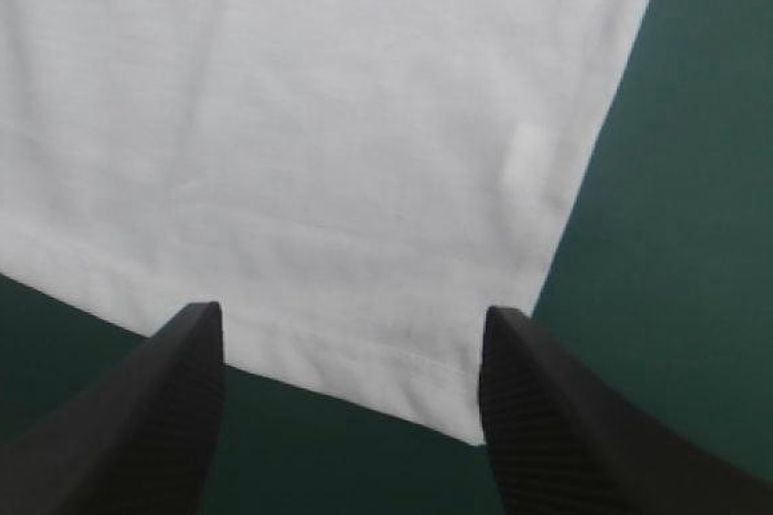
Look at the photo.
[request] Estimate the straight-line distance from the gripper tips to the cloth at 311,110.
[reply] The cloth at 311,110 is located 4 inches from the end effector's fingertips.
